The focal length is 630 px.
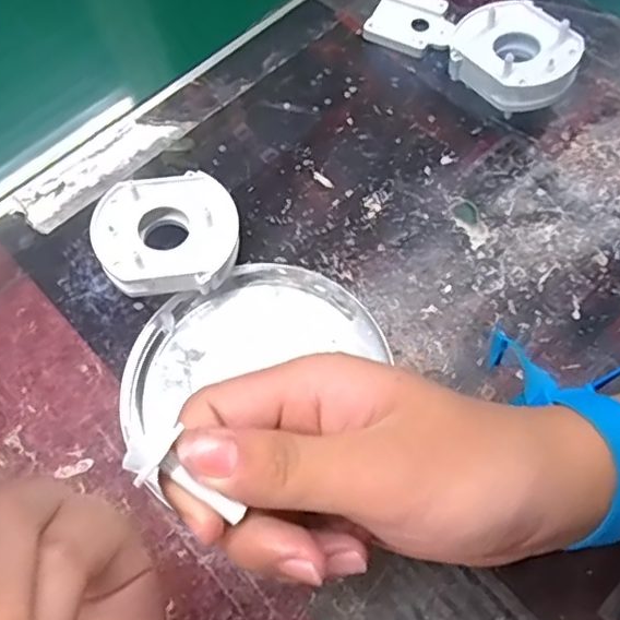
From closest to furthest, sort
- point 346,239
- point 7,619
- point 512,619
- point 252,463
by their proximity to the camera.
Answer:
point 7,619
point 252,463
point 512,619
point 346,239

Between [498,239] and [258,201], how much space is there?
0.134 meters

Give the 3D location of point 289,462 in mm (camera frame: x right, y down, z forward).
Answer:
(-6, 44, 184)

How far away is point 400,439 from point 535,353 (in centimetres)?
15.5

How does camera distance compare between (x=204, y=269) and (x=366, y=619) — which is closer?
(x=366, y=619)

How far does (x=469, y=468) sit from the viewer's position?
0.612 ft

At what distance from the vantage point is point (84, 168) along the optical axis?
14.70 inches

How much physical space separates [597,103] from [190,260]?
25.9 cm

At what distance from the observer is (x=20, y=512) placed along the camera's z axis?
0.153 m

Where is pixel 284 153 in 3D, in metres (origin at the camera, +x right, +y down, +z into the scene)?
(-0.015, -0.092, 0.370)

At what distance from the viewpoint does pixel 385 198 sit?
1.165 feet

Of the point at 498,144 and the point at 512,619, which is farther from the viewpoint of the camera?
the point at 498,144

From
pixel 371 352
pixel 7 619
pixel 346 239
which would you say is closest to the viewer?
pixel 7 619

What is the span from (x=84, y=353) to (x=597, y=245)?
0.275 meters

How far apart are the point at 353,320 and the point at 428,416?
0.434 ft

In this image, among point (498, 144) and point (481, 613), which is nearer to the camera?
point (481, 613)

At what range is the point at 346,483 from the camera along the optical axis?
0.182 meters

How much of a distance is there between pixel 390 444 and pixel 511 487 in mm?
38

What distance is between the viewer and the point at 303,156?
36.7 centimetres

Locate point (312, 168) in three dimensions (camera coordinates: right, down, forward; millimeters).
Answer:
(2, -82, 363)

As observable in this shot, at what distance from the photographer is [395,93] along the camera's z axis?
0.385 m

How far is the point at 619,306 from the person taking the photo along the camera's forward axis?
1.058ft

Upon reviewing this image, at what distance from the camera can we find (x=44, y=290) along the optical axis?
0.341m
